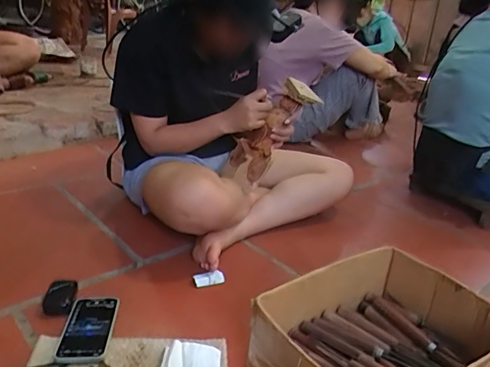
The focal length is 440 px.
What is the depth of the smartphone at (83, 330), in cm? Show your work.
Edges: (98, 297), (77, 363)
True size across the line of sight ≈ 12.1 cm
Apparent size = √((98 − 77)² + (363 − 297)²) = 69 px
Distance = focal length × true size ÷ apparent size = 440 × 12.1 ÷ 69 = 77.2 cm
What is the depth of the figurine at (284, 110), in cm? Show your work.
Edges: (303, 82), (233, 167)
True size across the line of sight ≈ 26.3 cm
Apparent size = √((303 − 233)² + (167 − 82)²) = 110 px
Distance = focal length × true size ÷ apparent size = 440 × 26.3 ÷ 110 = 105.2 cm
